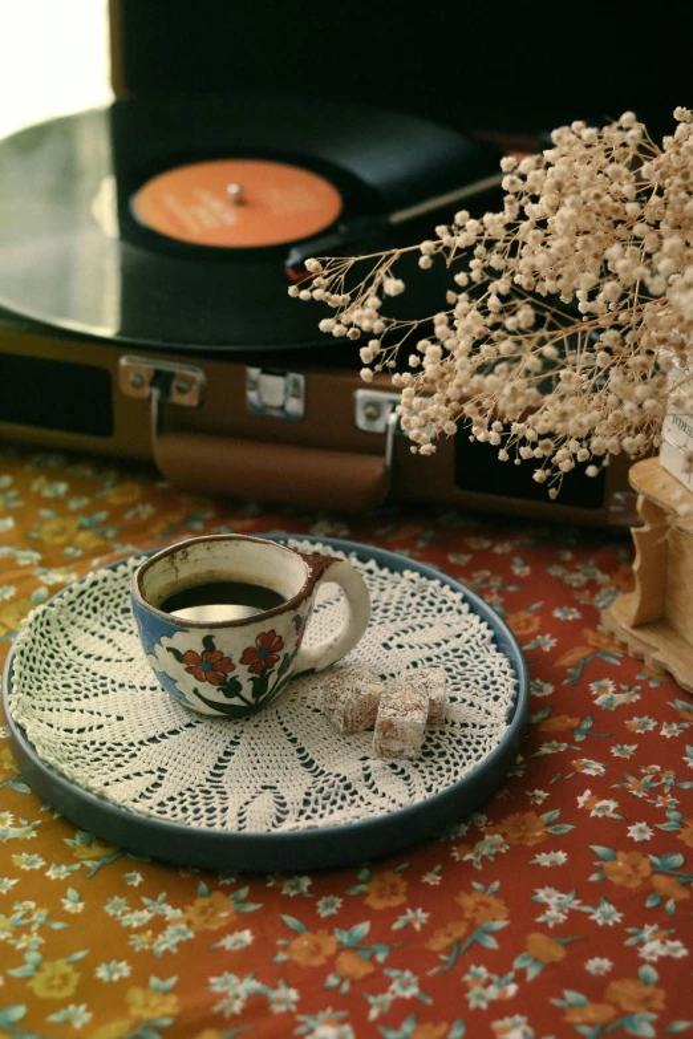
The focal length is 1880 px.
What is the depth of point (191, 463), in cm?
83.1
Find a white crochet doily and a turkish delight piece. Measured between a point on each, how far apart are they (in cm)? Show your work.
White crochet doily: pixel (274, 746), depth ≈ 67.4 cm
Turkish delight piece: pixel (400, 725), depth ≈ 66.1 cm
Gap across the image ≈ 4.6 cm
Depth gap = 67.4 − 66.1 = 1.3 cm
Total distance = √(gap across the image² + depth gap²) = √(4.6² + 1.3²) = 4.8 cm
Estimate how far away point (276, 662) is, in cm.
66.5
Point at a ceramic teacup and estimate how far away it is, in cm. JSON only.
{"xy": [243, 629], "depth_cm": 64.7}
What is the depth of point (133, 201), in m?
0.932
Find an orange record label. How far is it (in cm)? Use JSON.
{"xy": [236, 202], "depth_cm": 94.0}
